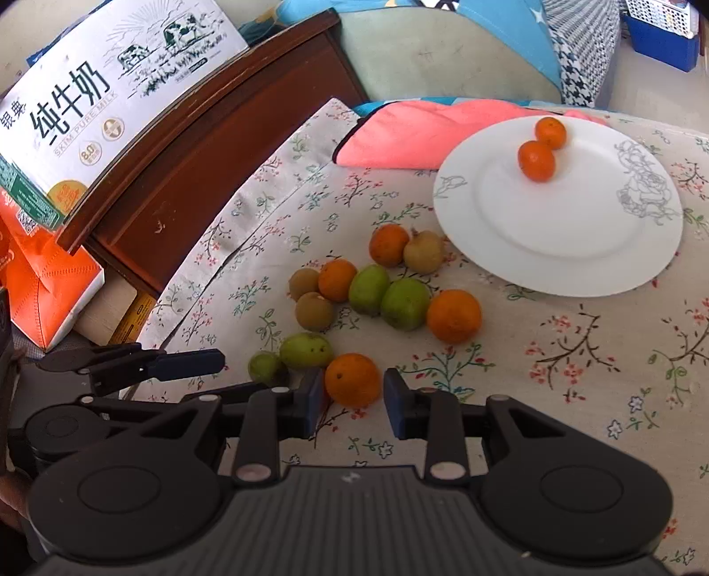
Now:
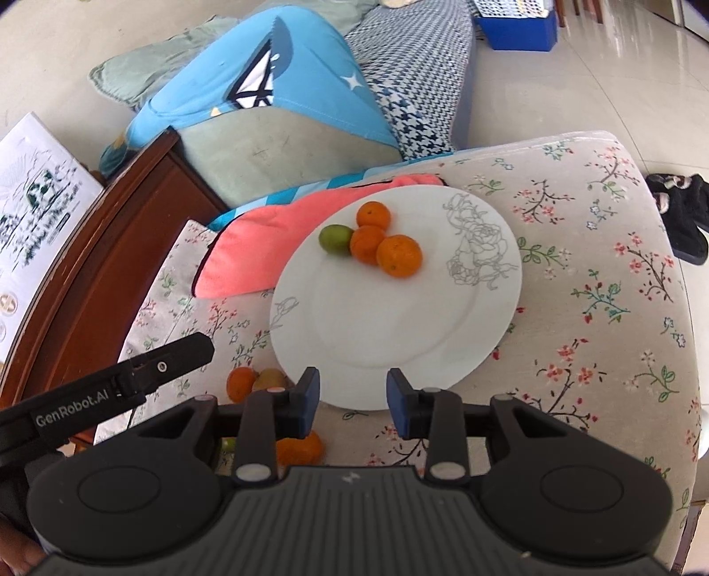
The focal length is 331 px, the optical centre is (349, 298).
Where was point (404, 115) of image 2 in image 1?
[569, 68]
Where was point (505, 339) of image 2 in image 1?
[663, 273]
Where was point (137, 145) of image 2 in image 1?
[287, 21]
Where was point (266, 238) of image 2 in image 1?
[430, 124]
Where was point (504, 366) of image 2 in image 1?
[660, 295]
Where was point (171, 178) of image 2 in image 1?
[323, 55]
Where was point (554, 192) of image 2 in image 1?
[703, 174]
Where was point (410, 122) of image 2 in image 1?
[573, 77]
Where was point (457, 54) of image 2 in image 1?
[607, 40]
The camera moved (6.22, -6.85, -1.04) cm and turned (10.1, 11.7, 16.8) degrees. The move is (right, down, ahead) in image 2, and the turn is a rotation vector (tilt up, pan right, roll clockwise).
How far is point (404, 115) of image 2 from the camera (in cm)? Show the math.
Same point in image 1: (569, 68)
Lens distortion: too large to triangulate
Depth by eye ≈ 41.4 cm
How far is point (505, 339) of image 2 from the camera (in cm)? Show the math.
Same point in image 1: (663, 273)
Lens distortion: too large to triangulate
Depth by eye ≈ 19.4 cm
